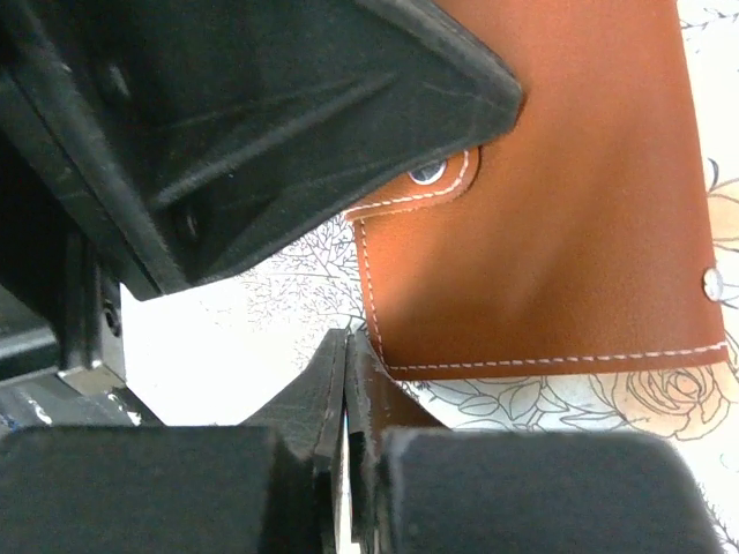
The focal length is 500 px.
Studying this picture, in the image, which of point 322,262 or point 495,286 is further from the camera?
point 322,262

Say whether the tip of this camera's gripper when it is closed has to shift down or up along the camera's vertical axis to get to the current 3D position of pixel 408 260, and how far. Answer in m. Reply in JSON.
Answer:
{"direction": "up", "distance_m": 0.024}

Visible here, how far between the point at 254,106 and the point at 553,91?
0.216 ft

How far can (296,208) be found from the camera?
9.9cm

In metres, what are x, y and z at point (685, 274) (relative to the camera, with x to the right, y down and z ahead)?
(0.063, -0.001, 0.101)

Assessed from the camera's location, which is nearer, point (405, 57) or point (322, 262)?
point (405, 57)

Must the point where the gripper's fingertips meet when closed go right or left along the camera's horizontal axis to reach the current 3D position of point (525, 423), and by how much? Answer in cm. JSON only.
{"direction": "right", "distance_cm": 4.7}

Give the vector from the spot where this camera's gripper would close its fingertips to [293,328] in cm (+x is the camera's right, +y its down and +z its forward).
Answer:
(-1.8, -0.3, 1.5)

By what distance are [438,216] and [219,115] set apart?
0.197 ft

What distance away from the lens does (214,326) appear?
7.11 inches

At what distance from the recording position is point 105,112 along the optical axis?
0.063 metres

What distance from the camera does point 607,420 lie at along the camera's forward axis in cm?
12.1

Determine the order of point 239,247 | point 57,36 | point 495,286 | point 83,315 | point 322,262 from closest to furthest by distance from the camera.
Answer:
point 57,36, point 83,315, point 239,247, point 495,286, point 322,262

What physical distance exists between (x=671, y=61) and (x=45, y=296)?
123mm

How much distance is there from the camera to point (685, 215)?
4.03 inches

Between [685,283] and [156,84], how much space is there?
0.339 feet

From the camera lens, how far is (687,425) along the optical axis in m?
0.114

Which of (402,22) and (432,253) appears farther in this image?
(432,253)

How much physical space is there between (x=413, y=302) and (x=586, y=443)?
9.4 centimetres

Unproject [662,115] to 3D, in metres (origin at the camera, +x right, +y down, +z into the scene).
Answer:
(0.059, -0.033, 0.103)

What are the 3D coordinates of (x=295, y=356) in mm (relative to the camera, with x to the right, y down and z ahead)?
(-25, 26, 164)

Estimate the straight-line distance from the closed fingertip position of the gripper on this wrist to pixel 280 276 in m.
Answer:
0.035

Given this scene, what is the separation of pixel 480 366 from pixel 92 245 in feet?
0.283

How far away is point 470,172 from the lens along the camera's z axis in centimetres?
11.7

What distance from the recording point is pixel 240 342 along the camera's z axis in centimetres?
17.5

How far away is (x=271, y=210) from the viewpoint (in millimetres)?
98

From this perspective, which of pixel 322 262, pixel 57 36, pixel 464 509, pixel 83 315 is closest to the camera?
pixel 464 509
